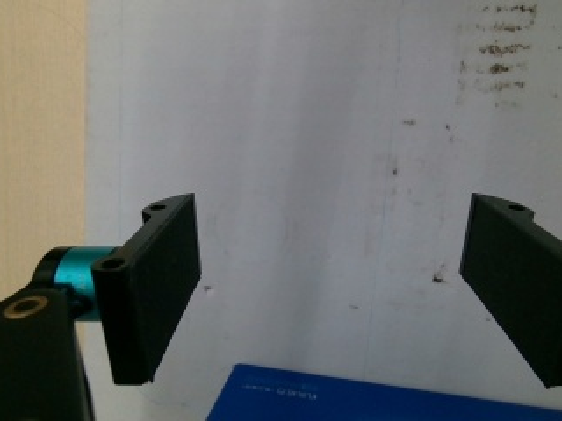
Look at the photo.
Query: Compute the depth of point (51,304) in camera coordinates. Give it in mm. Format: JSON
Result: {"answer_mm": 67}
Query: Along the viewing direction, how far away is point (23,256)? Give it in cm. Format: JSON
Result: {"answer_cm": 30.1}
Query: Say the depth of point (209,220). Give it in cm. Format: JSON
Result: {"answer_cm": 26.1}
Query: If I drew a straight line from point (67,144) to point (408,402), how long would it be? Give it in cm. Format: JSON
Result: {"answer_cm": 29.3}
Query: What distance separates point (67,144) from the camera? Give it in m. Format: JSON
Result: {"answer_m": 0.279}
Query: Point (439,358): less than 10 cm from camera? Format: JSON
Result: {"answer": false}
